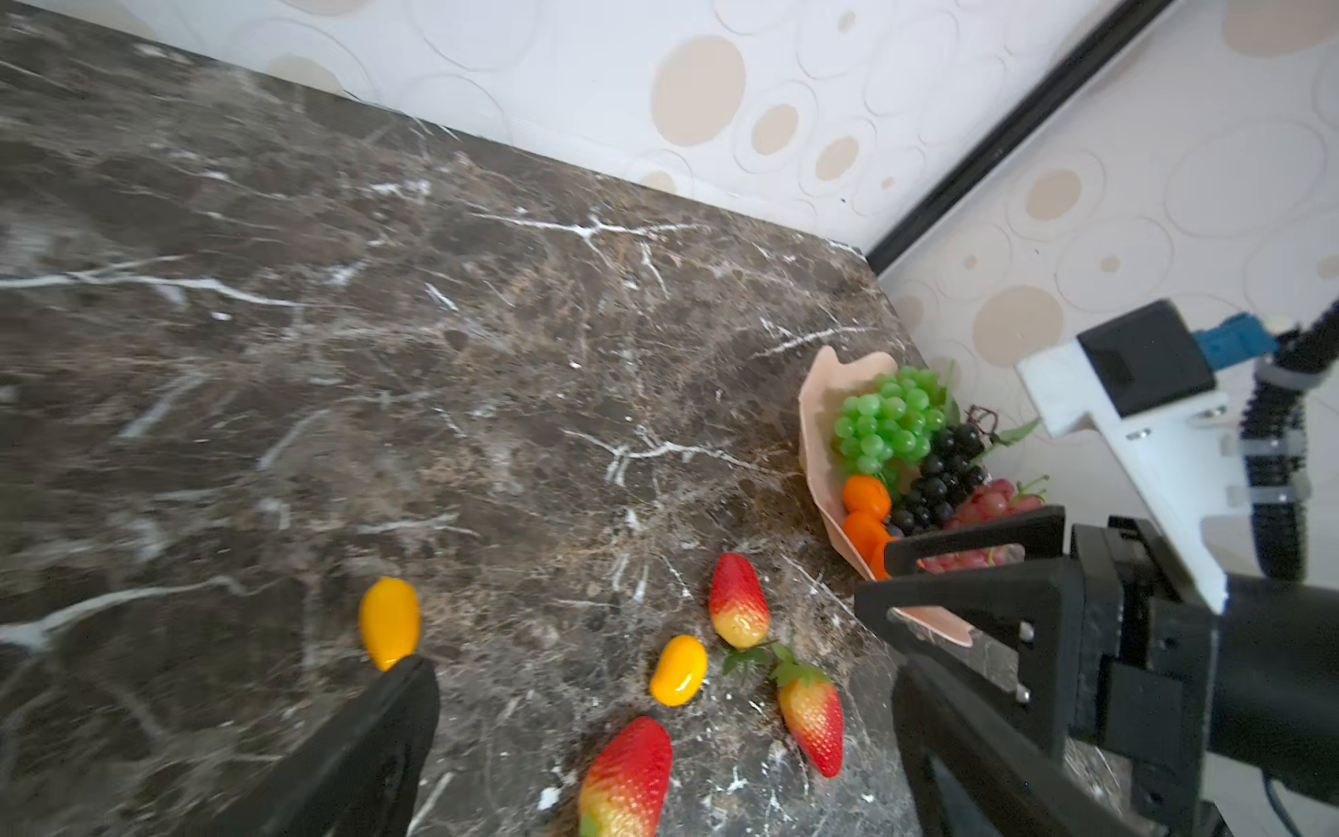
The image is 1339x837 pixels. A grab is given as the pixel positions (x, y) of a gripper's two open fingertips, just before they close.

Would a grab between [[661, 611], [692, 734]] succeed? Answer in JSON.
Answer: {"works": true}

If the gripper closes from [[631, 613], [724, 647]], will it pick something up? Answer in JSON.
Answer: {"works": false, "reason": "slips"}

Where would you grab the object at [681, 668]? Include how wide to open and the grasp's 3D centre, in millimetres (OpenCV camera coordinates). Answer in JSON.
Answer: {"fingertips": [[642, 648], [704, 698]], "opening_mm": 48, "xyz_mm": [5, 145, 284]}

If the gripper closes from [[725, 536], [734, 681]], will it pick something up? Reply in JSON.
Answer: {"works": true}

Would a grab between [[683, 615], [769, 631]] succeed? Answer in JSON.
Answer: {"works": true}

